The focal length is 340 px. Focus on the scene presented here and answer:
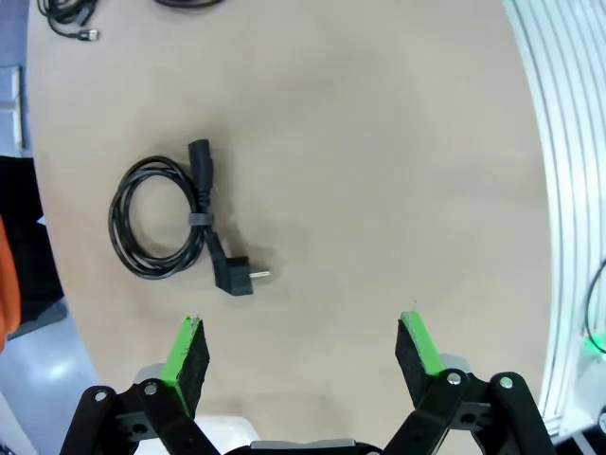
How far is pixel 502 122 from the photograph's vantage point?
0.274 metres

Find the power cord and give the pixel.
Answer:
(198,221)

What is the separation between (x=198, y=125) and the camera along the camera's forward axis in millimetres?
320

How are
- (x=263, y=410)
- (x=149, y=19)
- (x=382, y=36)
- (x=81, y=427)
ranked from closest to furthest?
(x=81, y=427) < (x=382, y=36) < (x=149, y=19) < (x=263, y=410)

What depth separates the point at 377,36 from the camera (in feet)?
0.912

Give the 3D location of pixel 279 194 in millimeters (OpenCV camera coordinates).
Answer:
(-21, -36, 321)

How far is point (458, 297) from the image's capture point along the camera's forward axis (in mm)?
312

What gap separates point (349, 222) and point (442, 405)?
243 mm

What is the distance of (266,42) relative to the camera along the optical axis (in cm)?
29.4

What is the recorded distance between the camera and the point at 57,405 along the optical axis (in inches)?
68.60

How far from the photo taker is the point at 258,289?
0.343 m

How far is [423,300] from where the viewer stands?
0.318 meters

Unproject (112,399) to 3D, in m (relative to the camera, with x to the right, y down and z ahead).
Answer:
(-0.058, 0.051, 0.085)

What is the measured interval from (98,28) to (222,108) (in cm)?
21.7

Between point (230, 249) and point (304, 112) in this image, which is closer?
point (304, 112)

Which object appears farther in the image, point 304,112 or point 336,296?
point 336,296

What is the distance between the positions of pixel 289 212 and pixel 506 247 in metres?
0.216

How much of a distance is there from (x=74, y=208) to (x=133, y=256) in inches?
4.63
